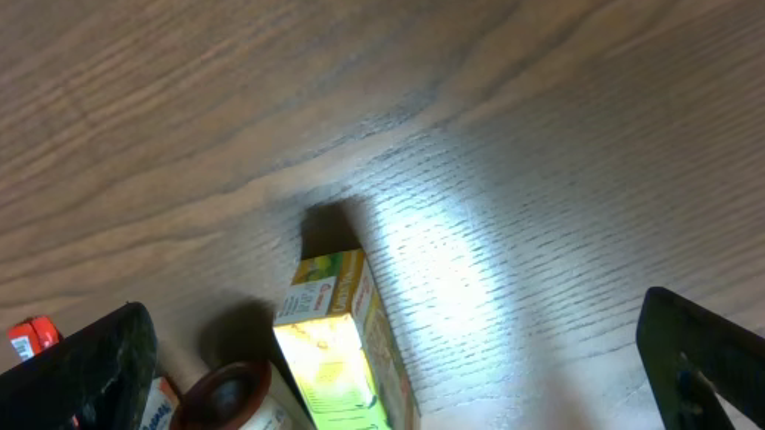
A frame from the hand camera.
Query: What's the along-axis gap between the gripper tips and the package seen at (x=333, y=325)? Measure in cm.
Result: The package seen at (x=333, y=325) is 9.3 cm ahead.
Query: Verify: TCP axis passes within 4 cm of the package seen at (x=333, y=325). (Y/N)
Result: N
